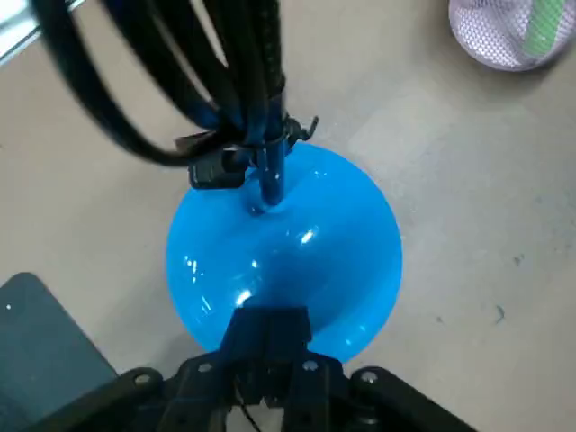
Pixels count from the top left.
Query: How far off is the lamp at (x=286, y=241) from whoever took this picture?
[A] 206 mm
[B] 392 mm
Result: A
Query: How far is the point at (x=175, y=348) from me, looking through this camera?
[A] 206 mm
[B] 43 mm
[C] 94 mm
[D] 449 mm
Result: A
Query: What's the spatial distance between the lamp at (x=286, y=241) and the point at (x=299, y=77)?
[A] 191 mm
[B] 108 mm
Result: B
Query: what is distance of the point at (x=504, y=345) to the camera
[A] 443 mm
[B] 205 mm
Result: B
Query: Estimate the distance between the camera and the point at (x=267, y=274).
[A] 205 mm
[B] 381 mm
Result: A
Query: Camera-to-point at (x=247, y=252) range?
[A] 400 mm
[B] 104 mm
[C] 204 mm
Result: C
